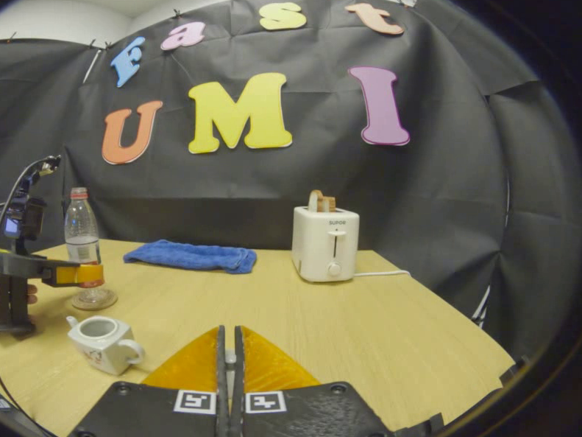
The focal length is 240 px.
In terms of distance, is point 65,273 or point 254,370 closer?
point 254,370

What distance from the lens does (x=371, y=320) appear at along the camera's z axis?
0.330 m

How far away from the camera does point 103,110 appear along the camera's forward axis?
0.762 m

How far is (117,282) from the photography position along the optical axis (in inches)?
15.44

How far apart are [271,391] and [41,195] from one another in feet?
4.125

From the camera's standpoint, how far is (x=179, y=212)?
73.7 cm

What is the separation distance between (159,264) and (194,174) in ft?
1.197

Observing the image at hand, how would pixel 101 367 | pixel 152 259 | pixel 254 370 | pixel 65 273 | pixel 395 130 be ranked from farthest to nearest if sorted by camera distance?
pixel 395 130
pixel 152 259
pixel 65 273
pixel 101 367
pixel 254 370

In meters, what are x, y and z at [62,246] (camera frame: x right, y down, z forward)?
(-0.851, 0.119, 0.566)

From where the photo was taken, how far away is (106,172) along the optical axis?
0.748 m

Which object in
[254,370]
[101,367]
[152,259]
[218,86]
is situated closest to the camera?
[254,370]

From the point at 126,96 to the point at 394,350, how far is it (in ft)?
4.338

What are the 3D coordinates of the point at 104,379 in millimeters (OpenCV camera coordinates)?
(-178, 196, 127)

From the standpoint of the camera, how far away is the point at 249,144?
708mm

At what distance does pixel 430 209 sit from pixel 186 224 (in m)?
0.804

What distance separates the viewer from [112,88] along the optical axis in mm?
751

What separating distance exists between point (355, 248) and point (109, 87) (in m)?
1.350

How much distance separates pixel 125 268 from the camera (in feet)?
1.579

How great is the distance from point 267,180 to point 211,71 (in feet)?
1.794

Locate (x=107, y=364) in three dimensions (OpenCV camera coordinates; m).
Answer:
(-0.167, 0.166, 0.132)

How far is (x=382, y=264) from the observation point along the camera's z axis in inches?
24.17

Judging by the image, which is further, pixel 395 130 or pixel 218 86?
pixel 218 86

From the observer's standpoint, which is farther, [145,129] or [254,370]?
[145,129]
